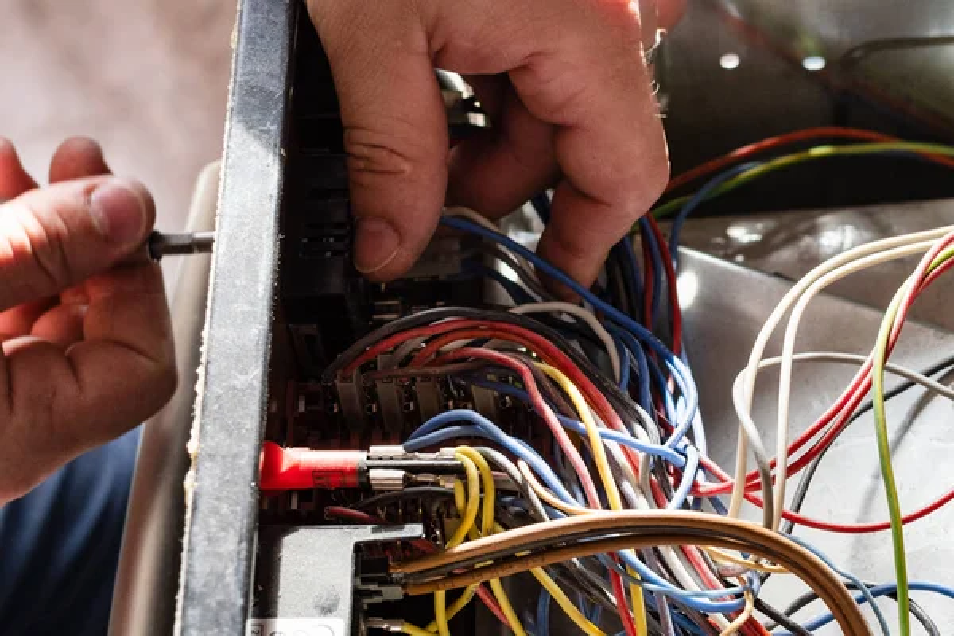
<question>Please compute the straight-line distance between the light blue wire seen at (609,312) and the blue wire seen at (560,492). A rough figure will do.</question>
<answer>83 millimetres.</answer>
<question>What's the depth to the white wire seen at (789,353)? A rough figure will do.</question>
<answer>439 millimetres.</answer>
<question>is the light blue wire seen at (609,312) closer than 200 millimetres to the camera
(yes/no)</question>
<answer>No.</answer>
<question>How far would I have to move to get from the white wire seen at (789,353) to the red insulated connector seen at (309,468) in a straight line? A rough figure will do.</question>
<answer>142 millimetres.</answer>
